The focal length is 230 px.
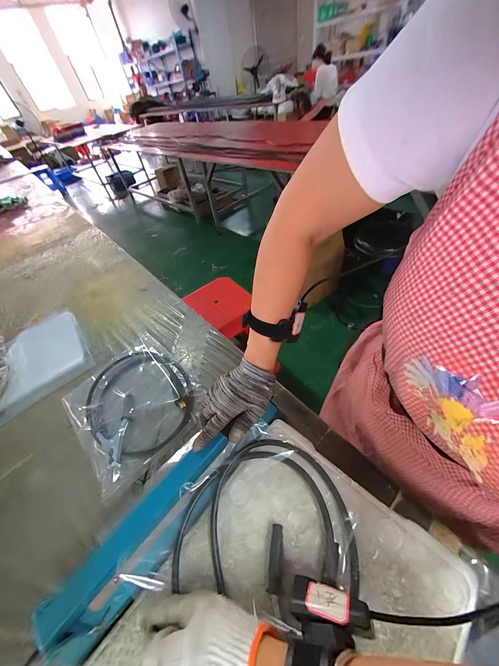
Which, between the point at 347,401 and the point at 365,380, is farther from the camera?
the point at 347,401

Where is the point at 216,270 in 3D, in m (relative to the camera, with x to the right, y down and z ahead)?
(-0.298, -0.574, 2.112)

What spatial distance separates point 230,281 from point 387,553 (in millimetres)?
1009

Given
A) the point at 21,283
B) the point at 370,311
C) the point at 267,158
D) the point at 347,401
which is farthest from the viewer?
the point at 267,158

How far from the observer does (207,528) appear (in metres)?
0.316

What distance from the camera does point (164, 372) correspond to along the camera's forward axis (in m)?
0.554

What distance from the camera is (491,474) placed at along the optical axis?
167 millimetres

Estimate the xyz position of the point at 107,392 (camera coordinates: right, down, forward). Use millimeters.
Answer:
(-331, 138, 539)

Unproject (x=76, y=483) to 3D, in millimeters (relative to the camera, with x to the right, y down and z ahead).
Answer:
(-319, 277, 426)

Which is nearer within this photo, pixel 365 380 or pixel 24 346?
pixel 365 380

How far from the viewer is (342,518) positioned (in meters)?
0.294

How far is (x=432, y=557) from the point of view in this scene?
0.883ft

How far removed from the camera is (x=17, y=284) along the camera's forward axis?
906mm

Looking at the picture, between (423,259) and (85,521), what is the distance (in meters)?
0.589

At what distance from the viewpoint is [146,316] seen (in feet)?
2.285

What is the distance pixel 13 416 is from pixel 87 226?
41.62 inches

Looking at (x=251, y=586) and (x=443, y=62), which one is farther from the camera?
(x=251, y=586)

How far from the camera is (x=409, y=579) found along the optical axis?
10.35 inches

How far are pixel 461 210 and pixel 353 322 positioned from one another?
1.470 m

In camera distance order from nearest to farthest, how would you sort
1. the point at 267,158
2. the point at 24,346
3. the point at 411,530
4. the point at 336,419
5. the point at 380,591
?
the point at 380,591 < the point at 411,530 < the point at 336,419 < the point at 24,346 < the point at 267,158

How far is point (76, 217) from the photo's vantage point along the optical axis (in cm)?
132.1

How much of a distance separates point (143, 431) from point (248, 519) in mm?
264

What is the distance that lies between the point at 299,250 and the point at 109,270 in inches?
36.54
